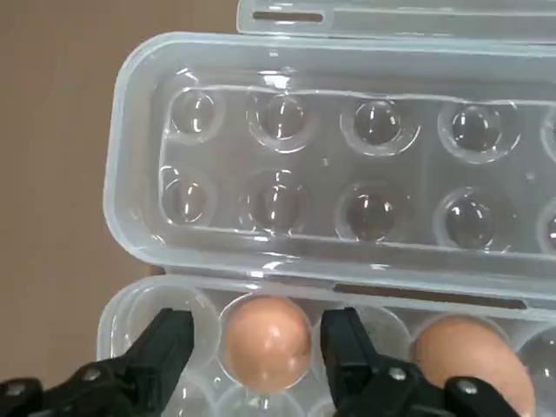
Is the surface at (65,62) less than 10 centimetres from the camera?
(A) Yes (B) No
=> B
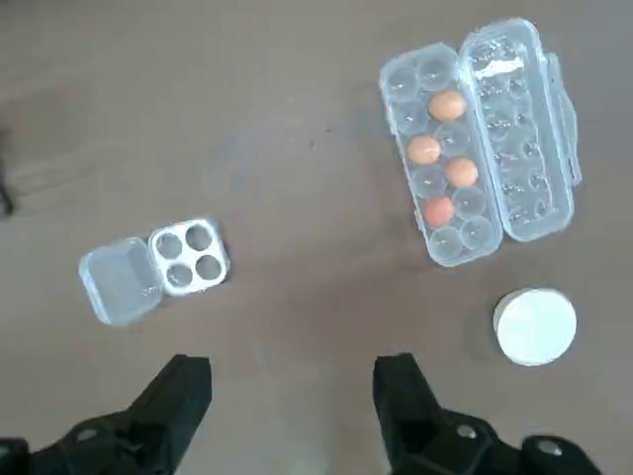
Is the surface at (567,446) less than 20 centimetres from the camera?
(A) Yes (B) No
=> A
